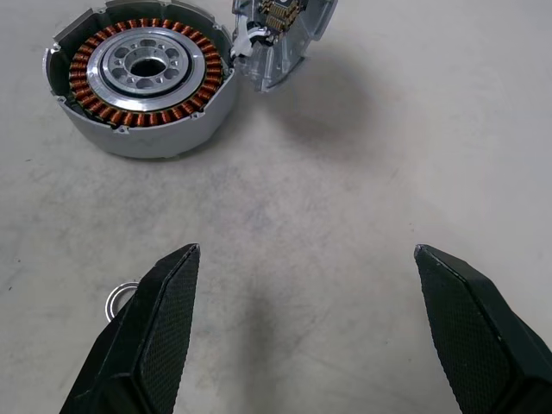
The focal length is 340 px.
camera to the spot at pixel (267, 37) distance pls 6.1 in
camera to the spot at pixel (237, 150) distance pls 7.3 in
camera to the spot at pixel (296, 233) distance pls 6.6 in
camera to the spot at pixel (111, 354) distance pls 2.4 in
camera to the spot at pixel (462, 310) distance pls 3.0 in
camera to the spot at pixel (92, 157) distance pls 6.9 in
